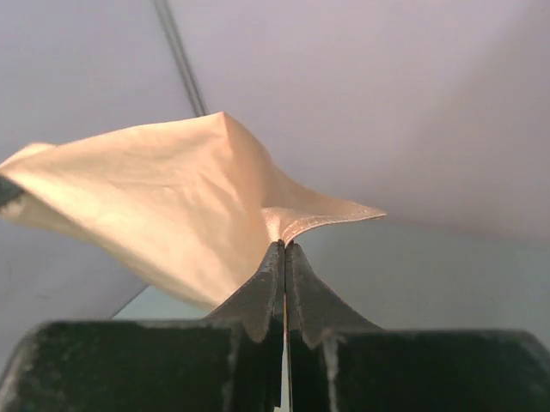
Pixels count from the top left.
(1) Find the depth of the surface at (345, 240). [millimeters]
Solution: 923 millimeters
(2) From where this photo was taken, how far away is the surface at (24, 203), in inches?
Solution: 15.9 inches
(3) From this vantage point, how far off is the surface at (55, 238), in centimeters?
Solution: 86.5 centimeters
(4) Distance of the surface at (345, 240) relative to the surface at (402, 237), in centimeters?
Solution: 13.9 centimeters
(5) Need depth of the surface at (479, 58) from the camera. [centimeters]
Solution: 64.0 centimeters
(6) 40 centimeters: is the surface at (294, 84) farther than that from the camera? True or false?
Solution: True
